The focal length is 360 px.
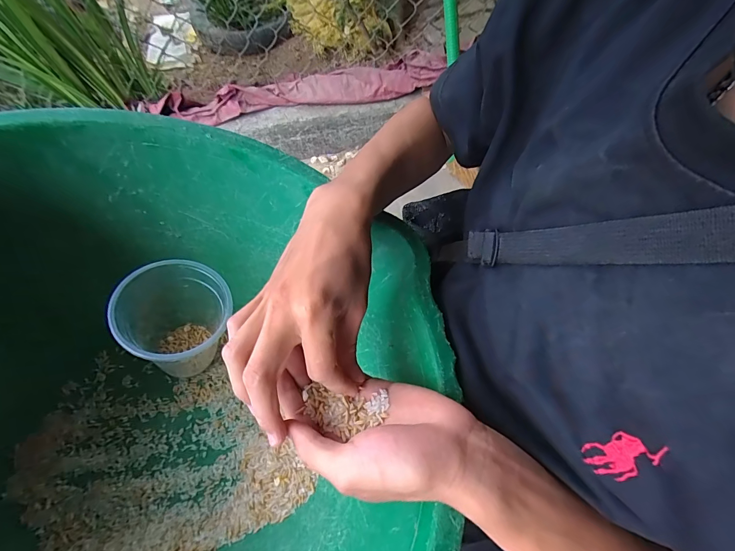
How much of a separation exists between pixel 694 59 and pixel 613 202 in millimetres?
63

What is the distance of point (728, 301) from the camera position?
0.479ft

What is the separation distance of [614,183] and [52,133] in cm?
39.3

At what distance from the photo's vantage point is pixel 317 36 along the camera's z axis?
1354 mm

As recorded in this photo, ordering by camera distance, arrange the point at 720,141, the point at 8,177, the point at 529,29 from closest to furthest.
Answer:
the point at 720,141
the point at 529,29
the point at 8,177

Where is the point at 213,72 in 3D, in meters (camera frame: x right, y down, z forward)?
(-0.593, -0.779, 1.372)

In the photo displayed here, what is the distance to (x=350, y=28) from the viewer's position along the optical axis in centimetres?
126.7

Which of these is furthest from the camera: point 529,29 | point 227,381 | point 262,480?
point 227,381

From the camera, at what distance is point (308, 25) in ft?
4.46

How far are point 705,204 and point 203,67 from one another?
169.3 cm

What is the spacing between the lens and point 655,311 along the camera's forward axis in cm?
17.0

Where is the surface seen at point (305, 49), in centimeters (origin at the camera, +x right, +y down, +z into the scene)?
(-23.8, -86.6, 136.8)

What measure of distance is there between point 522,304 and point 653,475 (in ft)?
0.36

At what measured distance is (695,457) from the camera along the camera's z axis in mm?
154

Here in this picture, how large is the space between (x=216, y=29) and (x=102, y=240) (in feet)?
4.67

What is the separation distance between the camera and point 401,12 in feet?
4.10

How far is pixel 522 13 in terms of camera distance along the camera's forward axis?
22.6 cm

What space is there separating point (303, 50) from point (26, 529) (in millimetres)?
1518

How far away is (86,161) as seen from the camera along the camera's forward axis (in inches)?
12.27

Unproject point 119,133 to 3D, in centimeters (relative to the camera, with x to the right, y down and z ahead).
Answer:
(-21.2, -12.1, 30.5)

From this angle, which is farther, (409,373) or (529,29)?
(409,373)

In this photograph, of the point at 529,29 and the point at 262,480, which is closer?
the point at 529,29

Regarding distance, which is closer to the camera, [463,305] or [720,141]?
[720,141]
